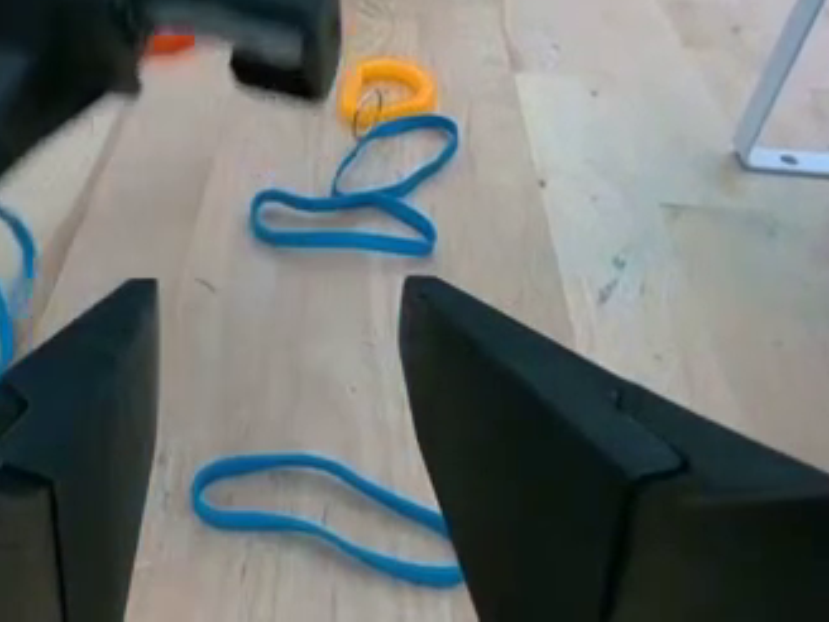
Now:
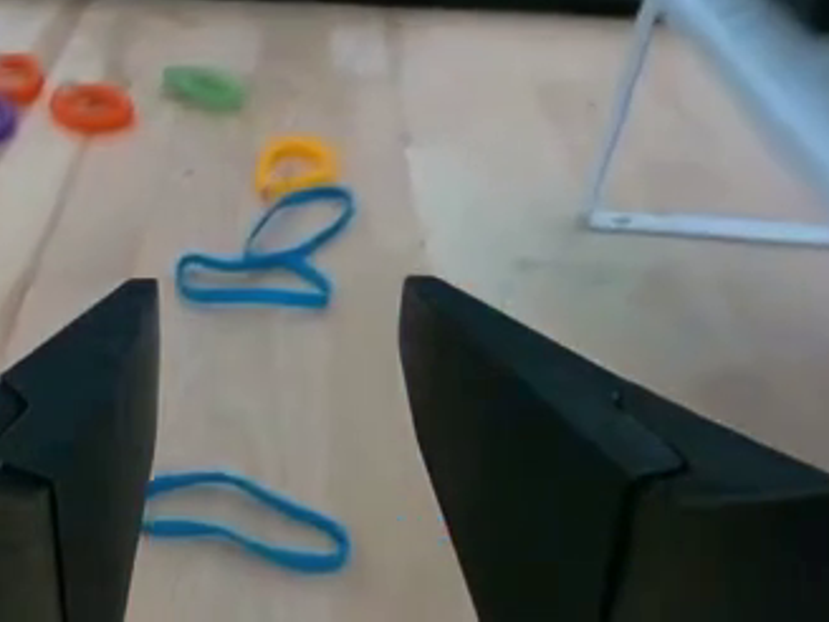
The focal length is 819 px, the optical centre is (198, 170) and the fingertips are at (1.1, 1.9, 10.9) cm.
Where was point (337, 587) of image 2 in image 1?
[454, 601]
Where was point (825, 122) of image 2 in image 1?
out of view
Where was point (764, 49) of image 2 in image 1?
out of view
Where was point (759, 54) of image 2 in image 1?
out of view
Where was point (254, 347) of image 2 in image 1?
[346, 299]
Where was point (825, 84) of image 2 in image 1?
out of view
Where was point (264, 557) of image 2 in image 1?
[361, 561]
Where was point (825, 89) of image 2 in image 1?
out of view
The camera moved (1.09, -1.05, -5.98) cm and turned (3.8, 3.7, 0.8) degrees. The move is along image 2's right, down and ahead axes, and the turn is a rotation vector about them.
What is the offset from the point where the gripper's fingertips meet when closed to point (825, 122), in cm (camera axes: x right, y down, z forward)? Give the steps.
Same point in image 1: out of view, so can't triangulate
Depth by eye ≈ 24.8 cm
Right of the camera ≈ 19.2 cm
Down from the camera ≈ -1.5 cm
From the fingertips = (right, down, depth) − fingertips = (19.2, -1.5, 24.8) − (1.1, 1.9, 10.9) = (18.1, -3.4, 13.9) cm
Would the fingertips close on that exact spot? no
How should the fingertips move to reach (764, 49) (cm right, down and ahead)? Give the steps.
Same point in image 1: out of view, so can't triangulate
Depth by eye ≈ 28.9 cm
Right of the camera ≈ 20.2 cm
Down from the camera ≈ -4.3 cm
From the fingertips = (right, down, depth) − fingertips = (20.2, -4.3, 28.9) − (1.1, 1.9, 10.9) = (19.1, -6.2, 18.0) cm
Would the fingertips close on that exact spot? no
